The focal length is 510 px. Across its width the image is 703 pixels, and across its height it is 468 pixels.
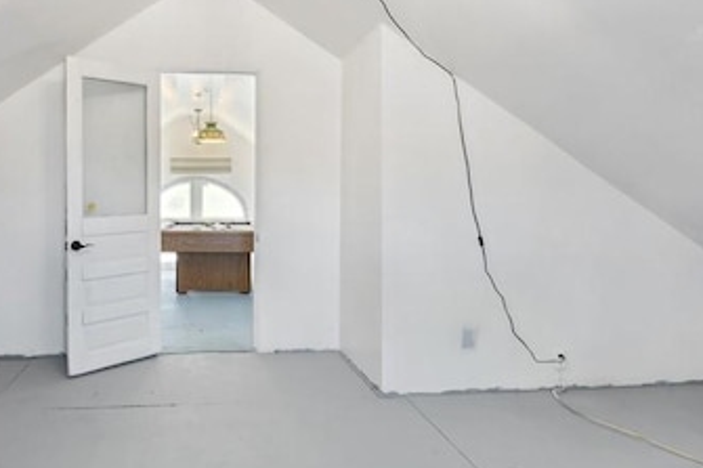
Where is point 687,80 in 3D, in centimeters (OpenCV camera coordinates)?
(134, -65, 244)

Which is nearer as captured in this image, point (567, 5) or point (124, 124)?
point (567, 5)

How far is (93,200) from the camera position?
3.33 meters

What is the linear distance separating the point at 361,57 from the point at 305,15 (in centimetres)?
53

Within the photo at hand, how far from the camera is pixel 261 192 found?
3.87 meters

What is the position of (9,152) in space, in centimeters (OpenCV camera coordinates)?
(-253, -60, 328)

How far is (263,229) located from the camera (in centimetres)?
388

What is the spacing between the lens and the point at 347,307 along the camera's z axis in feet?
12.9

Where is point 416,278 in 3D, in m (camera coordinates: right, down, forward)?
(0.34, 0.25, 3.29)

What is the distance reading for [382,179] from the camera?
321 centimetres

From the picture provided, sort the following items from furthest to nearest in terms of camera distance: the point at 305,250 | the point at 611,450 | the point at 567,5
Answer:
the point at 305,250 → the point at 611,450 → the point at 567,5

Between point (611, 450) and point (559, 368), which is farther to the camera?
point (559, 368)

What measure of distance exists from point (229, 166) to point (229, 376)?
8631mm

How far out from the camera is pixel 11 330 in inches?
133

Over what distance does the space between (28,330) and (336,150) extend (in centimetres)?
271

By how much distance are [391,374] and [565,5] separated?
2152mm

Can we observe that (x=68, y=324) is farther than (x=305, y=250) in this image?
No

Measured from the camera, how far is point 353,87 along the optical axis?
12.2 feet

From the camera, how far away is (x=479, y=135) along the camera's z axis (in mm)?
3343

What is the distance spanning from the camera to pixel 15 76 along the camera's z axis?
306 centimetres

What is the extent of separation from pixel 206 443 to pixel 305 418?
589mm

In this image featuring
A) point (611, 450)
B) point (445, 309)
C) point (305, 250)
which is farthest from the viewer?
point (305, 250)

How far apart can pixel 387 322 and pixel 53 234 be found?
2456 millimetres
